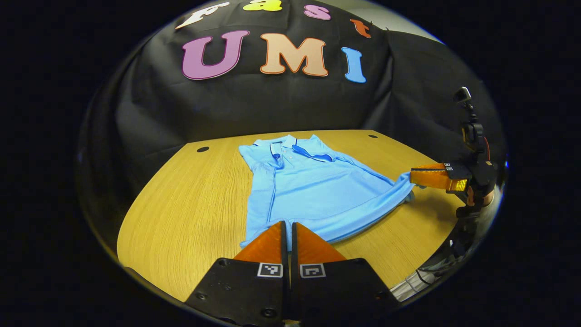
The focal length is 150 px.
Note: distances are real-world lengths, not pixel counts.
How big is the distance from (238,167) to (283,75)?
51.0cm

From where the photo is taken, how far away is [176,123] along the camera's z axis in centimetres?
49.1

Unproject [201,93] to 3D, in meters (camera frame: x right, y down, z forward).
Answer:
(-0.385, -0.370, 0.464)

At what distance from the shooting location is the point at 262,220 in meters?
0.213

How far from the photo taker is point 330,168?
0.359 meters

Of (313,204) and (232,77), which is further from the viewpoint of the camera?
(232,77)

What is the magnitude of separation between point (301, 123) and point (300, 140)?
20.1 centimetres

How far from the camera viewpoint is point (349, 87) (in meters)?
0.634

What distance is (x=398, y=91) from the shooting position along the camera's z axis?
0.571 metres

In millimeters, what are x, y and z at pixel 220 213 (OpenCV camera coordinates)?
(-123, 91, 224)

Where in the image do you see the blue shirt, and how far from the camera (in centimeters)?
(313,186), 29.8 centimeters

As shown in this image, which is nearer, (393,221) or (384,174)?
(393,221)

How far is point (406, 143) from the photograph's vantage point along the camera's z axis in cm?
66.8

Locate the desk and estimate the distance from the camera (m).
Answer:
[181, 218], 0.199 m

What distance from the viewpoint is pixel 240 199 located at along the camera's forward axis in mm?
263

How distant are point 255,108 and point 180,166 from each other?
41.7 centimetres

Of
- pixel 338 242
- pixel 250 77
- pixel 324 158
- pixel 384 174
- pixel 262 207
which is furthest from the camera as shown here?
pixel 250 77

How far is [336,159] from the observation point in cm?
39.6

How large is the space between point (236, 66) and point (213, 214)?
636 mm
